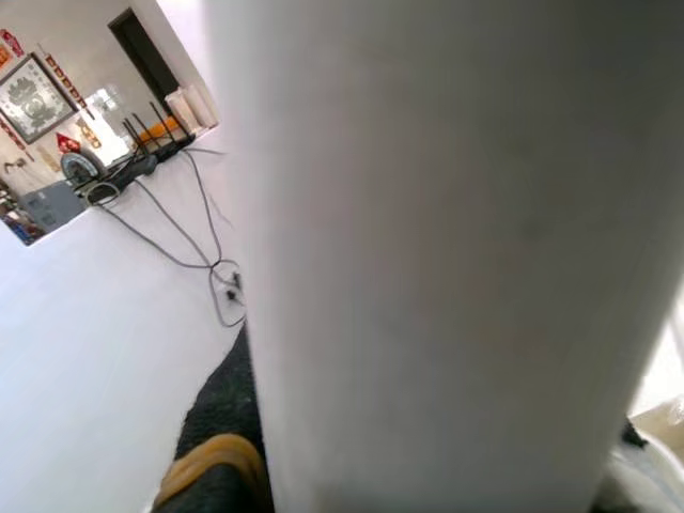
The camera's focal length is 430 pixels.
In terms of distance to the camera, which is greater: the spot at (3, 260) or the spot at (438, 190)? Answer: The spot at (3, 260).
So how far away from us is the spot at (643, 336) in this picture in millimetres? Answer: 55 millimetres.
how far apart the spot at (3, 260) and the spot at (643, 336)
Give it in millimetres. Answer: 1420 millimetres.
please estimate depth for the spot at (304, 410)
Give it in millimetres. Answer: 60 millimetres.
